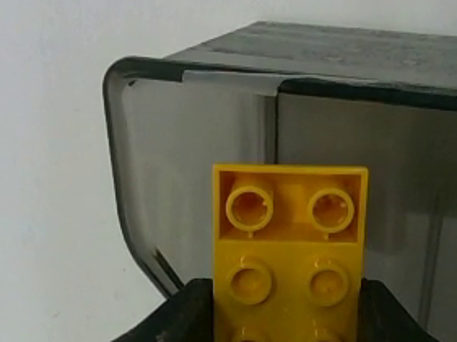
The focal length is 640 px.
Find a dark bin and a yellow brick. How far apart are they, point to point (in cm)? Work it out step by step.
Dark bin: at (436, 103), depth ~ 10.1 cm
Yellow brick: at (290, 233), depth ~ 13.3 cm
Gap across the image ~ 3.2 cm
Depth gap = 13.3 - 10.1 = 3.2 cm
Straight-line distance = sqrt(gap across the image**2 + depth gap**2) = sqrt(3.2**2 + 3.2**2) = 4.5 cm
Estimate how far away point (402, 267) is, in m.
0.178
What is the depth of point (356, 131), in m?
0.161
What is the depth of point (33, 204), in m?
0.210
